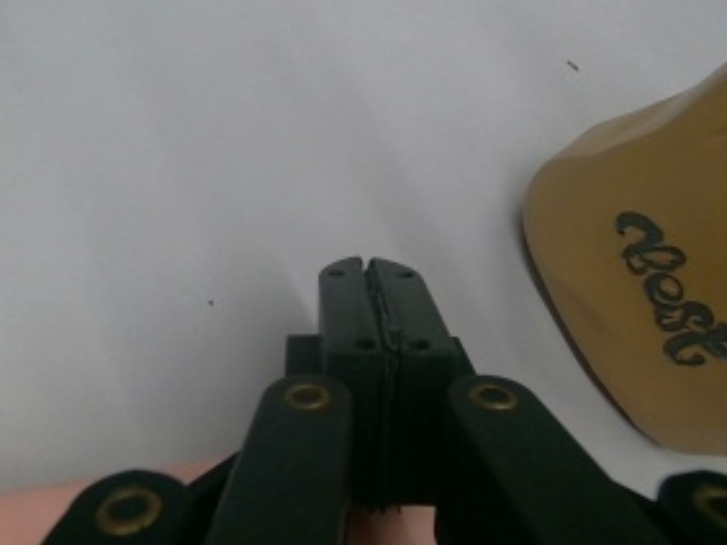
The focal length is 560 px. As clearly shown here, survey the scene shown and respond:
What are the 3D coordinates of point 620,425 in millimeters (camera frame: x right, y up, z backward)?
(60, -36, -137)

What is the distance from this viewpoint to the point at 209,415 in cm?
10.0

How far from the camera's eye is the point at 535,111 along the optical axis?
0.169 metres

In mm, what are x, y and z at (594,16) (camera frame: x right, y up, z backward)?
(81, 90, -202)

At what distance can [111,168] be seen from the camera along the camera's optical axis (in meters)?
0.110

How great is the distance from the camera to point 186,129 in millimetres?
120

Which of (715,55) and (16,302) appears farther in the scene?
(715,55)

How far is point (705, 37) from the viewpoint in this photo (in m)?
0.229

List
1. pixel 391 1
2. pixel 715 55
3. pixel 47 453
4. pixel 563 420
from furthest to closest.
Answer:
pixel 715 55 → pixel 391 1 → pixel 563 420 → pixel 47 453

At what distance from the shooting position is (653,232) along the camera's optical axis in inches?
4.34

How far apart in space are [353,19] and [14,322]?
0.115 meters

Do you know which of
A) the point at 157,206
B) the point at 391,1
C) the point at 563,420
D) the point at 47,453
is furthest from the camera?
the point at 391,1

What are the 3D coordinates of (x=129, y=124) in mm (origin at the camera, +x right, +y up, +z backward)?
(-50, 32, -115)

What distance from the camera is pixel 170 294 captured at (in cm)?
10.5

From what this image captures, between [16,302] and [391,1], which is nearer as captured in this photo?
[16,302]

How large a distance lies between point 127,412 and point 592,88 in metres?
0.168

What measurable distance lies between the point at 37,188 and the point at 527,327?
0.111m

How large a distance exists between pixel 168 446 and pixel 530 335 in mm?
86

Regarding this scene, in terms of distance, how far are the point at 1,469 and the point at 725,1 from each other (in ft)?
1.001

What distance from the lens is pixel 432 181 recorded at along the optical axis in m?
0.143

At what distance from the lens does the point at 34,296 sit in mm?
95

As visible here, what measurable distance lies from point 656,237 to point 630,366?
0.096ft

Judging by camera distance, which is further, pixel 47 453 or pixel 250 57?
pixel 250 57
